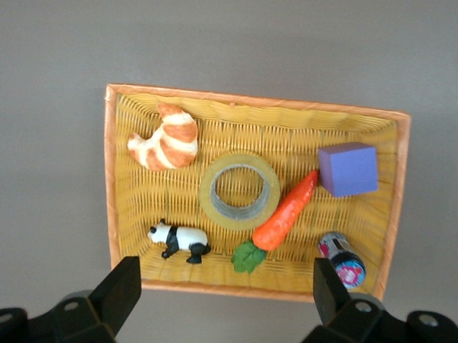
Prompt: Tell me: right or left, which direction moves the gripper away from the tray near <285, 130>?
[A] left
[B] right
Response: A

Prompt: In the picture, is the tray near <285, 130> further left or further right than the toy croissant?
[A] left
[B] right
Response: B

Prompt: Say whether the toy croissant appears up or down from the tape in the image.
[A] up
[B] down
Response: A

